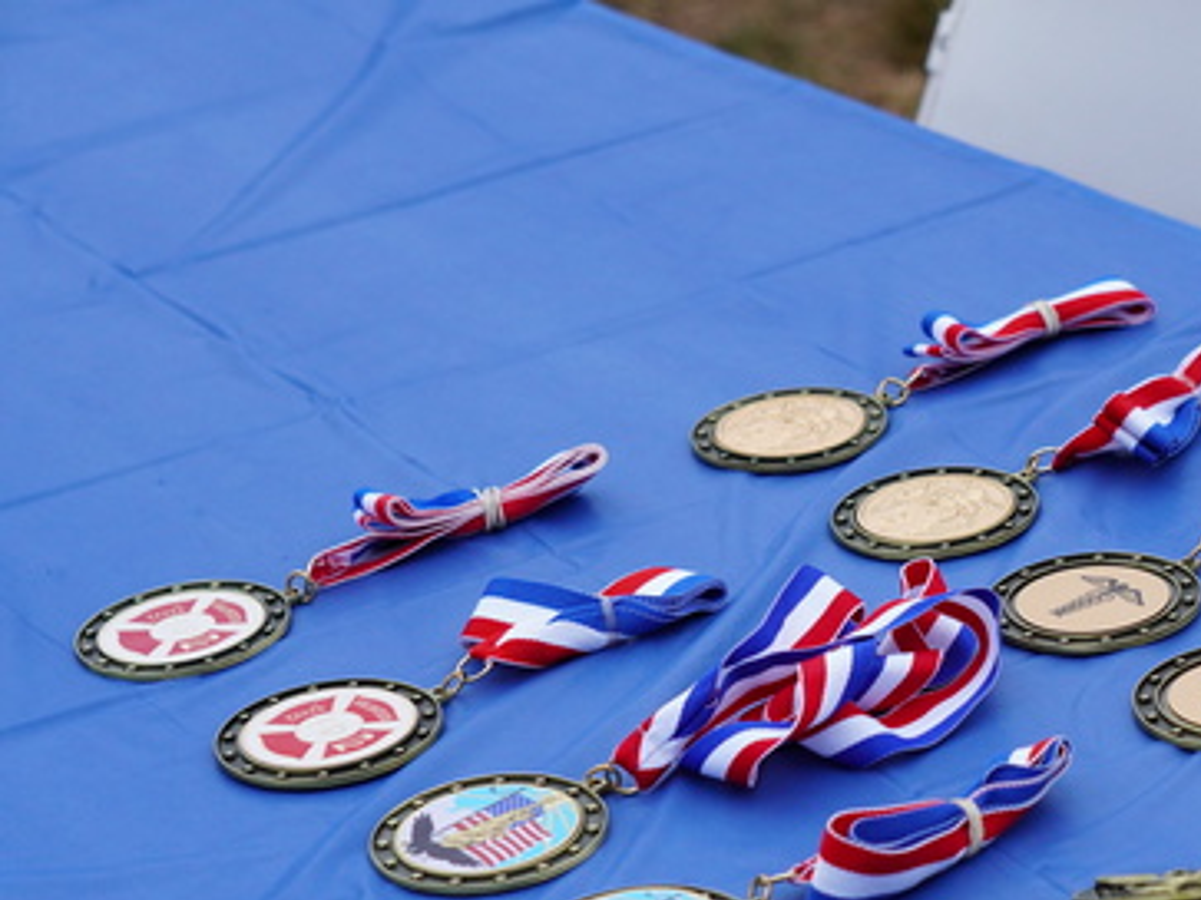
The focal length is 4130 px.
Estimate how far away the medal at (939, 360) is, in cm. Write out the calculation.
Edges: (707, 465), (1136, 287)
Actual span ≈ 14.8 cm
Span in the image = √((1136 − 707)² + (465 − 287)²) = 464 px
Distance from the camera = focal length × actual span / span in the image = 4130 × 14.8 / 464 = 131.7 cm
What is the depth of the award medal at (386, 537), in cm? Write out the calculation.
Edges: (88, 671), (597, 447)
Actual span ≈ 16.6 cm
Span in the image = √((597 − 88)² + (671 − 447)²) = 556 px
Distance from the camera = focal length × actual span / span in the image = 4130 × 16.6 / 556 = 123.3 cm
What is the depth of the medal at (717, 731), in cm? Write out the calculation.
Edges: (370, 835), (997, 615)
Actual span ≈ 17.8 cm
Span in the image = √((997 − 370)² + (835 − 615)²) = 664 px
Distance from the camera = focal length × actual span / span in the image = 4130 × 17.8 / 664 = 110.7 cm
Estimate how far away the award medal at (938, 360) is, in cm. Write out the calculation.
Edges: (705, 465), (1133, 284)
Actual span ≈ 14.9 cm
Span in the image = √((1133 − 705)² + (465 − 284)²) = 465 px
Distance from the camera = focal length × actual span / span in the image = 4130 × 14.9 / 465 = 132.3 cm
